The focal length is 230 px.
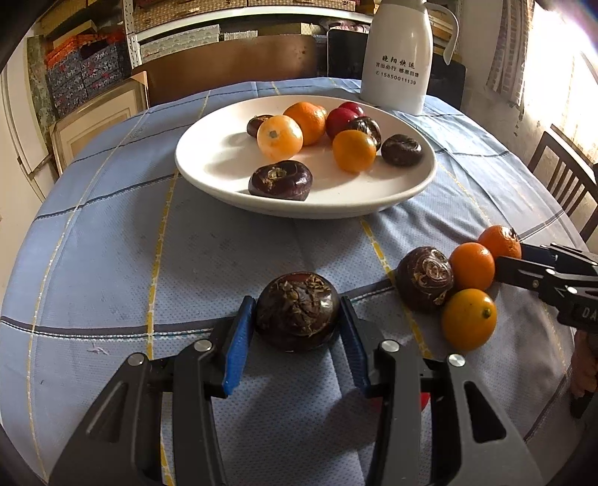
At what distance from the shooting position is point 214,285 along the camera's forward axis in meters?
0.14

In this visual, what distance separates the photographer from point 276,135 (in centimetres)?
18.3

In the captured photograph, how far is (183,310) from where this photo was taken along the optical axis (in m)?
0.12

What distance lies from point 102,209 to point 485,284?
1.147ft

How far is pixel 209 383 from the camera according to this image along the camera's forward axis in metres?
0.06

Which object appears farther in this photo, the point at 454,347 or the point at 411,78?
the point at 411,78

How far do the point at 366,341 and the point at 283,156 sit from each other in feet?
0.55

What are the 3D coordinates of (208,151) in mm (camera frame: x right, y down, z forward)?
(-91, -98, 212)

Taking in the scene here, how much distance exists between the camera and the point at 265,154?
0.20 metres

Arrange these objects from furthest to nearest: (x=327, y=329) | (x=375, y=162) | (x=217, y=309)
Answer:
(x=375, y=162), (x=217, y=309), (x=327, y=329)

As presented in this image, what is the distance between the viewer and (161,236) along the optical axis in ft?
0.53

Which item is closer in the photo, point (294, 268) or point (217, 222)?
point (294, 268)

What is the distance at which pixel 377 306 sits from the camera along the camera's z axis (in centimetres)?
12.9

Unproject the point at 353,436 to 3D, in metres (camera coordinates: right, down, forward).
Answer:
(0.028, 0.094, 0.082)

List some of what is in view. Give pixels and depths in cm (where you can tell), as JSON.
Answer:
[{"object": "white flask", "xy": [398, 56]}, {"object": "blue checked tablecloth", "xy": [112, 262], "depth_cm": 14.4}]

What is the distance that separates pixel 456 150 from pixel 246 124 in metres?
0.32

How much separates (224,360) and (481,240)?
0.609 ft

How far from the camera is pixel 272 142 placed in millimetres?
186
